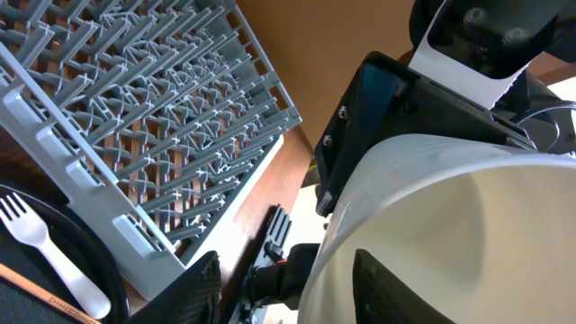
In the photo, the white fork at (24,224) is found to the left of the gripper.
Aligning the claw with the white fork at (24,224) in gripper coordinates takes 26.6 cm to the left and 11.3 cm down.
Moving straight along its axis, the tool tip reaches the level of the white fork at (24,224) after 16.2 cm.
